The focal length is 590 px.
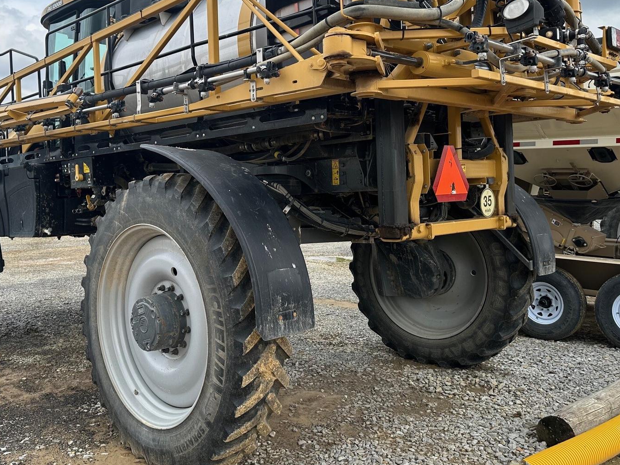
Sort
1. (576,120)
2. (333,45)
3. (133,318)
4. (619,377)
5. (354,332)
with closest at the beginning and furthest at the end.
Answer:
(333,45) < (133,318) < (576,120) < (619,377) < (354,332)

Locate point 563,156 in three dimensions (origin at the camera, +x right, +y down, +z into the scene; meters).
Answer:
(2.74, -0.84, 6.65)

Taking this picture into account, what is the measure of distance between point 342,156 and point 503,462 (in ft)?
5.96

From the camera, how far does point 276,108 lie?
3052mm

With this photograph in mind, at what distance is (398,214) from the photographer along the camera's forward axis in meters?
3.05

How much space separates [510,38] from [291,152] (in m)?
1.31

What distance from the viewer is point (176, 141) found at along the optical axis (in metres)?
3.60

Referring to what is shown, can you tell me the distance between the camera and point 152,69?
3.79 m

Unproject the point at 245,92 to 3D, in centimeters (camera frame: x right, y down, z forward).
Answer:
(-32, -70, 291)

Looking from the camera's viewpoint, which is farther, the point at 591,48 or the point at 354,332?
the point at 354,332

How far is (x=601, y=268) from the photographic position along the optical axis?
5782 millimetres

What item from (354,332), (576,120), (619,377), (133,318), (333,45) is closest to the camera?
(333,45)

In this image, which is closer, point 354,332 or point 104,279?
point 104,279

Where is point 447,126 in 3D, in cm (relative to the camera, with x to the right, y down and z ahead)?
(81, -63, 353)

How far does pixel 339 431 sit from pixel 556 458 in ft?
3.81

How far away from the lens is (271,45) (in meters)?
3.11

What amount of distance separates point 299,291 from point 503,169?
173 cm

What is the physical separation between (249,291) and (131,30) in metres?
2.42

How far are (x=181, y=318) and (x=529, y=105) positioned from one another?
2.19 metres

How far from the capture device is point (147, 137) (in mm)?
3797

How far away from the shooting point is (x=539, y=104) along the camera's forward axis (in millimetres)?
3296

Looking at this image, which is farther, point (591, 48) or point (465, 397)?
point (465, 397)

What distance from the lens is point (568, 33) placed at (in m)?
3.07
